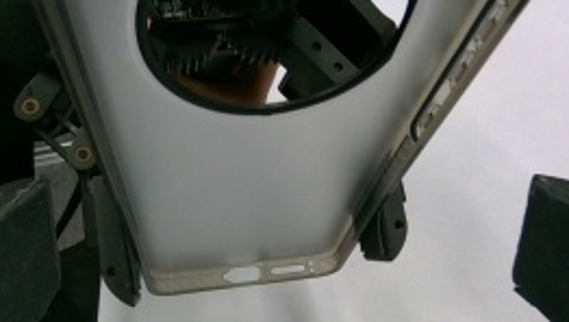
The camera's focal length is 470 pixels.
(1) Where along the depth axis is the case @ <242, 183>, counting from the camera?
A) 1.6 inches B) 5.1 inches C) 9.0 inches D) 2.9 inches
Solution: B
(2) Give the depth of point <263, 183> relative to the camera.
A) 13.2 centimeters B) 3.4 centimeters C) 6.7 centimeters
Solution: A
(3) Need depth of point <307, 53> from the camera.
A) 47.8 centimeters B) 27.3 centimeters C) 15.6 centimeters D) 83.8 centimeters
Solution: C
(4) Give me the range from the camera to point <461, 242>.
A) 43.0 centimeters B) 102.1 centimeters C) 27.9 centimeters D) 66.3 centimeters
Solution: C
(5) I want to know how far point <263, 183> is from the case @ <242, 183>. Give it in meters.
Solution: 0.006 meters
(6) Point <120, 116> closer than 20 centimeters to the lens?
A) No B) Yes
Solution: B
